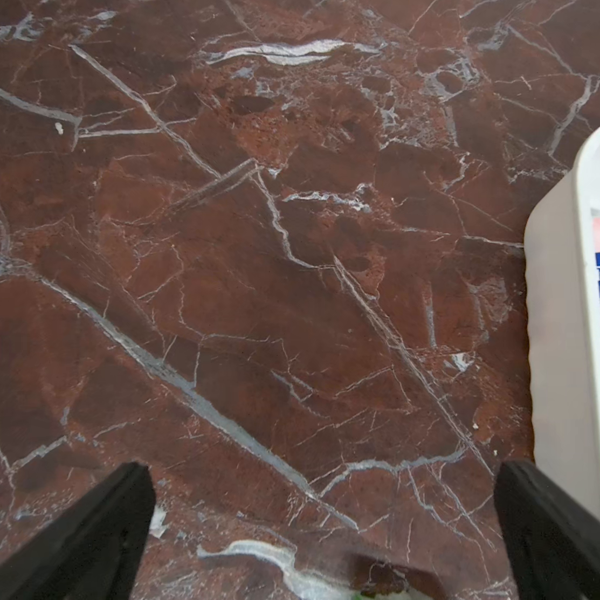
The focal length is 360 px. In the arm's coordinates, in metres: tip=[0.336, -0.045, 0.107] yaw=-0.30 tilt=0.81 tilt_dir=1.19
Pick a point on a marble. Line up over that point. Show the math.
Marble: at (165, 241)
Going straight down, the gripper lands at: (306, 444)
Error right in the image: about -0.085 m
Error up in the image: about 0.102 m
Image right, in the arm's axes = (cos(yaw), sin(yaw)) = (cos(-0.30), sin(-0.30)) = (0.955, -0.296)
Image up, in the arm's axes = (-sin(yaw), cos(yaw)) = (0.296, 0.955)
Move = error right * image right + error up * image up = -0.085 * (0.955, -0.296) + 0.102 * (0.296, 0.955) = (-0.051, 0.123) m
Goal = tip + move = (0.336, -0.045) + (-0.051, 0.123) = (0.285, 0.078) m
Distance to move = sqrt((-0.051)^2 + 0.123^2) = 0.133 m
Lined up before moving (within 0.02 m)? 0.133 >= 0.02, so no
